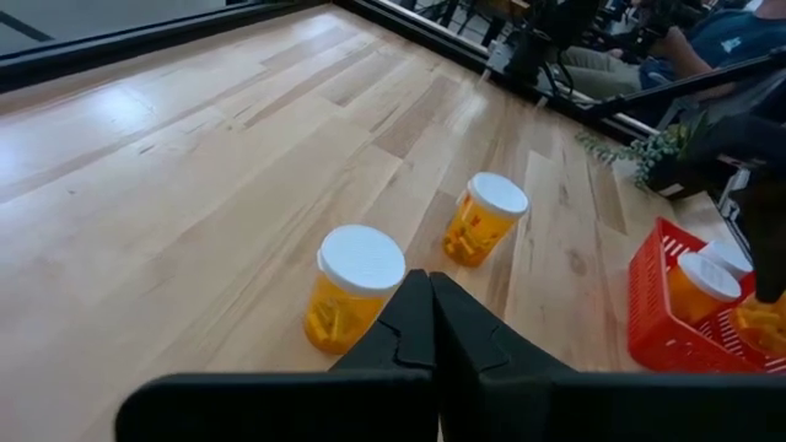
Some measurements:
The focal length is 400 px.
1. If the gripper traveled in a straight line from the camera to each object, which trip would be shorter, the round white cap at column 495, row 192 or the pill bottle at column 361, row 265?
the pill bottle
2. Turning the picture a quarter turn clockwise, is the round white cap at column 495, row 192 then below or above the pill bottle at column 361, row 265?
below
3. For the round white cap at column 495, row 192 to have a smaller x coordinate than the pill bottle at column 361, row 265, which way must the x-axis increase across the image: right or left?
left
